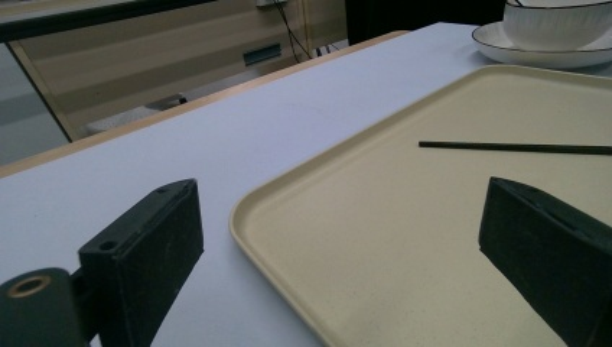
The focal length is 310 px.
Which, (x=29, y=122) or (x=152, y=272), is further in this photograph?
(x=29, y=122)

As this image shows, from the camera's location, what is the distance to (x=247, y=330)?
0.16 meters

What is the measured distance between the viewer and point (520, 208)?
81 mm

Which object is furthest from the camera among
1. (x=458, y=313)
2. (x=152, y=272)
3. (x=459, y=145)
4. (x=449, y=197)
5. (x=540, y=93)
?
(x=540, y=93)

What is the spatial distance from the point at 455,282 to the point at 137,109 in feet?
4.56

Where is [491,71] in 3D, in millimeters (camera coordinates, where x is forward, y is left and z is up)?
(375, -223, 123)

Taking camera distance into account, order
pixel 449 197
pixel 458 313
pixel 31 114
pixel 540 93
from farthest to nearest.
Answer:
pixel 31 114
pixel 540 93
pixel 449 197
pixel 458 313

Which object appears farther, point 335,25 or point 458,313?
point 335,25

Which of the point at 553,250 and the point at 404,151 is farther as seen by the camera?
the point at 404,151

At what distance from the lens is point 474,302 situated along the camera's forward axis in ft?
0.50

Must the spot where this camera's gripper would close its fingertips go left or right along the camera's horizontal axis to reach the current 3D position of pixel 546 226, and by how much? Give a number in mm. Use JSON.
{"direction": "right", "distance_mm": 47}

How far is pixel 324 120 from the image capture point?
33.9 centimetres

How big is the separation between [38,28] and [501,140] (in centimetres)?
132.2

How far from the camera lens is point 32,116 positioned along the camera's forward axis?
1004 millimetres

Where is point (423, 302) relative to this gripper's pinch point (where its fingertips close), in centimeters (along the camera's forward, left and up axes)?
(4.3, -4.9, -5.7)

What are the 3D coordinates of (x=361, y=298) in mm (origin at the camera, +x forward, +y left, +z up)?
(163, -29, -65)

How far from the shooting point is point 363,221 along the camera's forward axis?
8.17 inches

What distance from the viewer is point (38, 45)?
1021 millimetres

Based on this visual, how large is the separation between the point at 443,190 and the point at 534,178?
2.54 inches

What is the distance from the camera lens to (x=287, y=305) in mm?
166

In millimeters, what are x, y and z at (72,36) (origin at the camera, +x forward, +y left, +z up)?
(1056, 793, 465)

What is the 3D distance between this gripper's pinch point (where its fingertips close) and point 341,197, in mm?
118

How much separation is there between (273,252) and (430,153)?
0.15 meters

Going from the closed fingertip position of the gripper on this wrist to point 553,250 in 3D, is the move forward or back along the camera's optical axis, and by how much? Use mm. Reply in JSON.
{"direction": "back", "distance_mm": 42}

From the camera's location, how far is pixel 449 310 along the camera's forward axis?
152 mm

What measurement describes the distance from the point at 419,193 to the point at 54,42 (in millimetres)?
1310

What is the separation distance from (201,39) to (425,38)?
1.01 metres
